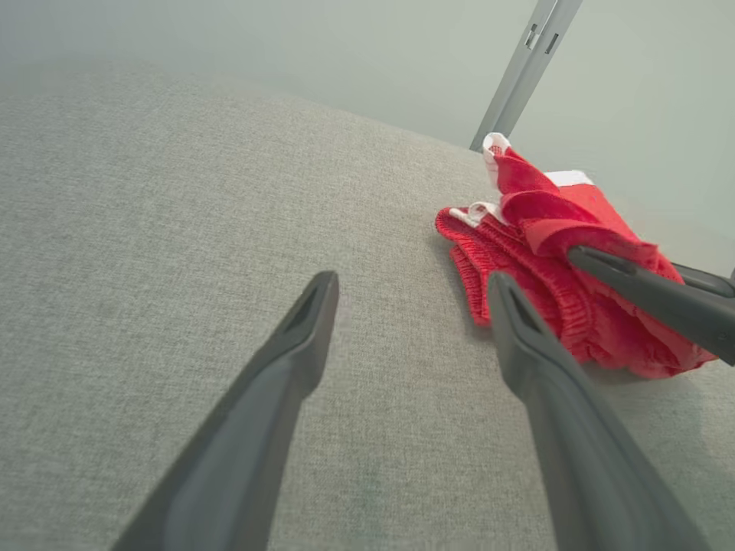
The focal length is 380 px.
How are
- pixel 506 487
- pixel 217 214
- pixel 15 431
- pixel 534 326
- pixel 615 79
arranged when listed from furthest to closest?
pixel 615 79 > pixel 217 214 > pixel 506 487 > pixel 15 431 > pixel 534 326

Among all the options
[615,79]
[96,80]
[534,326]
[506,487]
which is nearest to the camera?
[534,326]

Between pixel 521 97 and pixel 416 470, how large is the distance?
0.743 meters

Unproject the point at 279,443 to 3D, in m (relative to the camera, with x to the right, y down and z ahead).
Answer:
(-0.016, 0.031, 0.072)

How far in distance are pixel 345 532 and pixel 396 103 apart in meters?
0.704

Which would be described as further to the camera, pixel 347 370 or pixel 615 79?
pixel 615 79

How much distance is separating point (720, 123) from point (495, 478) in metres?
0.999

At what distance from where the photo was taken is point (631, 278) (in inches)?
6.11

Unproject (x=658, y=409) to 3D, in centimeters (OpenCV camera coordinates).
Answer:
(18.2, 8.5, 21.5)

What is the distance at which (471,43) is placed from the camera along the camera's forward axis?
625mm

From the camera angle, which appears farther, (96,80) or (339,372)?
(96,80)

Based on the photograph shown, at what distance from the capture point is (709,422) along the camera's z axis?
22.0cm

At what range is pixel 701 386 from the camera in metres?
0.239

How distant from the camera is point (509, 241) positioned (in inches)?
8.44

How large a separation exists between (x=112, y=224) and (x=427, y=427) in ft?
0.644

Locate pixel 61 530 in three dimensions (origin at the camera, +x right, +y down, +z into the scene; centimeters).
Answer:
(-10.1, 8.4, 12.7)

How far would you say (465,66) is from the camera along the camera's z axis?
65.2cm

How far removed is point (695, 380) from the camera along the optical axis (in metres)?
0.240

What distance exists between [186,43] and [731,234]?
4.547 ft

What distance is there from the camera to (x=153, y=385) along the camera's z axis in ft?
0.528

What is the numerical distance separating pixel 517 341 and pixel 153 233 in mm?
204

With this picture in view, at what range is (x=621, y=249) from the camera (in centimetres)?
16.1

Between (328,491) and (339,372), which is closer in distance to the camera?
(328,491)
